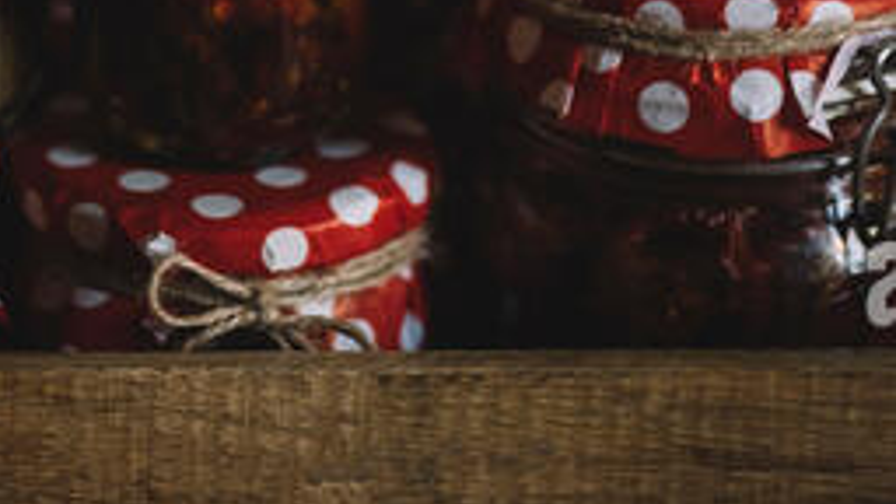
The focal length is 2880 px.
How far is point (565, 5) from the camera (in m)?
0.641
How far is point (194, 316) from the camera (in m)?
0.636
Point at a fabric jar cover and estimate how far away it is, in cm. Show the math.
Pixel: (215, 229)
Edges: (29, 236), (425, 222)
Size in the image = sqrt((425 - 29)^2 + (236 - 222)^2) = 396 px
Real size ≈ 8.9 cm
Distance = focal length * real size / size in the image = 2880 * 8.9 / 396 = 64.7 cm
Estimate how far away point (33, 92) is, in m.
0.692
